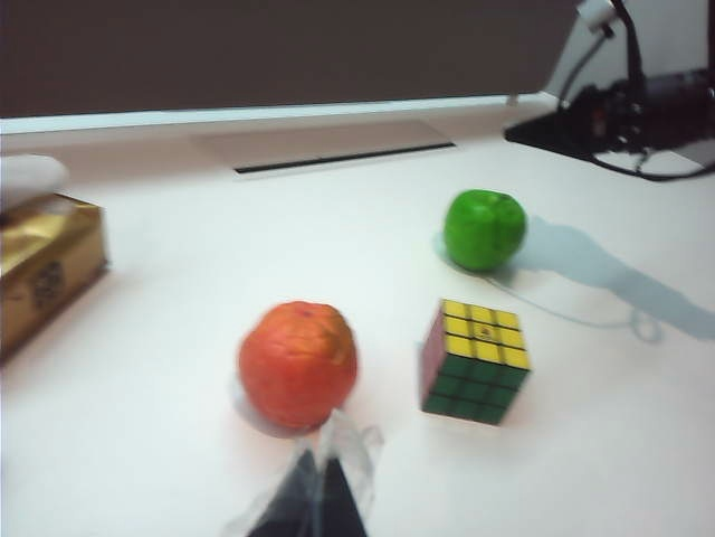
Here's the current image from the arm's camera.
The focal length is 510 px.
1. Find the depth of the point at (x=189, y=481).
27.8 centimeters
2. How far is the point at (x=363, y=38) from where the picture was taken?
72.1 centimeters
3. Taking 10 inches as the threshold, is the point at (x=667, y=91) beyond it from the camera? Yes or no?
yes
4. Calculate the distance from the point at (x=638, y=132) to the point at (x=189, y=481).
40.1 centimeters
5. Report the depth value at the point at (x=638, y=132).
40.1 centimeters
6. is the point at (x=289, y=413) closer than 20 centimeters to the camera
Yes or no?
no
